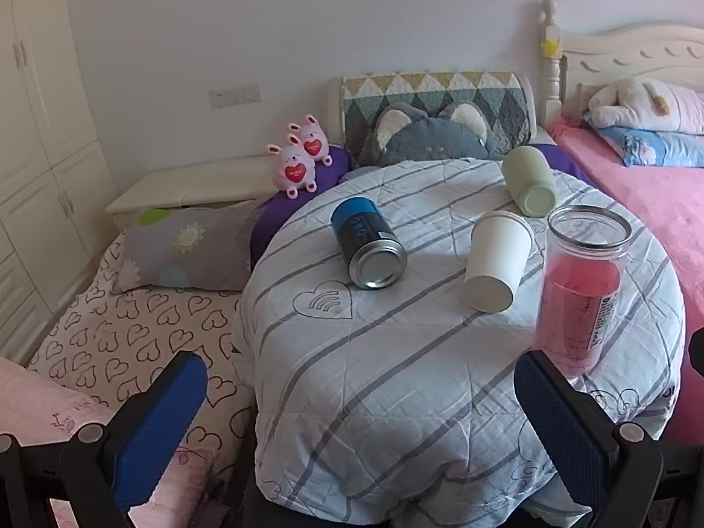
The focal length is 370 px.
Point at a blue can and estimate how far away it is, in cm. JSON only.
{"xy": [367, 242], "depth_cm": 37.9}
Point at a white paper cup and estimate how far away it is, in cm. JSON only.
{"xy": [496, 263], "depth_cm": 33.6}
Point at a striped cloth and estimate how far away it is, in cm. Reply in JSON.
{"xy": [427, 381], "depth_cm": 29.4}
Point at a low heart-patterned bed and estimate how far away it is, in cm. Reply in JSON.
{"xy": [125, 332], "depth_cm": 99.0}
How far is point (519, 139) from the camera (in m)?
1.15
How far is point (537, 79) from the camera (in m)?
1.24
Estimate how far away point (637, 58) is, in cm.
103.3
